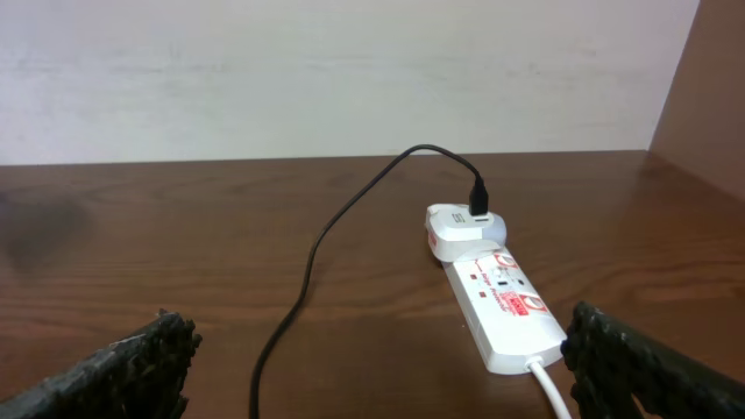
Is the width of the white adapter located at (518, 333) above 13 centimeters? Reply YES or NO.
NO.
Can you estimate how long the white adapter located at (518, 333) is in cm?
15.7
